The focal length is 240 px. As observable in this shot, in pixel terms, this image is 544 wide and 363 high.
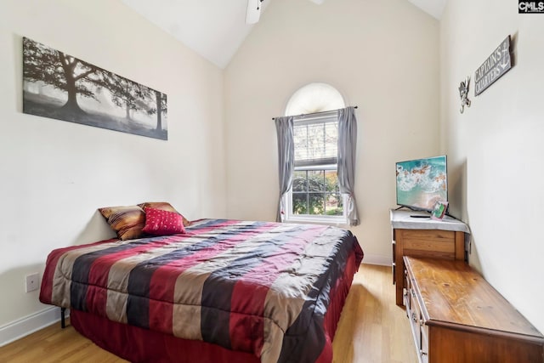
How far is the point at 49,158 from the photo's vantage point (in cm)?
202

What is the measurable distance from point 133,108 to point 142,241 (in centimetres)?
150

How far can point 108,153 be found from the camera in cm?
246

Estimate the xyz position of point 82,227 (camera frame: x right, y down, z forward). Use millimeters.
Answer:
(-1756, 424, 2232)

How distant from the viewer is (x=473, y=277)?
5.22 ft

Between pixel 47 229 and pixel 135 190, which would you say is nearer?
pixel 47 229

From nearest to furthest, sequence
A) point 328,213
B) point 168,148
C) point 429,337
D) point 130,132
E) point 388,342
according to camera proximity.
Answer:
point 429,337
point 388,342
point 130,132
point 168,148
point 328,213

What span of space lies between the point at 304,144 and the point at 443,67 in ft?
6.33

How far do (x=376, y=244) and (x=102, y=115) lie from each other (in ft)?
11.7

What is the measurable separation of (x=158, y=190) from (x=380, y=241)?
297cm

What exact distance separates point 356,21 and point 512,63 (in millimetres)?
2613

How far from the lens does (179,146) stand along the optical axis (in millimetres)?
3340

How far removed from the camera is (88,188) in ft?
7.49

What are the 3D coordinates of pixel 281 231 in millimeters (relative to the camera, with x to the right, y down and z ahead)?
(97, 498, 2396)

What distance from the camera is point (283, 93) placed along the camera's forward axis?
3.79 meters

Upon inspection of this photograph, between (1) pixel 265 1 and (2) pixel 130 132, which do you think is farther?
(1) pixel 265 1

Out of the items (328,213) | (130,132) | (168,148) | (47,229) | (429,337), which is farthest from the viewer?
(328,213)

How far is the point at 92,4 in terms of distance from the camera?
234cm

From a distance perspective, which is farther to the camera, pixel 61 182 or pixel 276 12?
pixel 276 12

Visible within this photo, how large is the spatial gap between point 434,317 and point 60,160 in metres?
2.88

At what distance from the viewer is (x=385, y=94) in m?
3.21

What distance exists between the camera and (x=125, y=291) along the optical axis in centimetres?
147

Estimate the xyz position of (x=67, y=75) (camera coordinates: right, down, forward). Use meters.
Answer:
(-1.80, -0.93, 2.12)
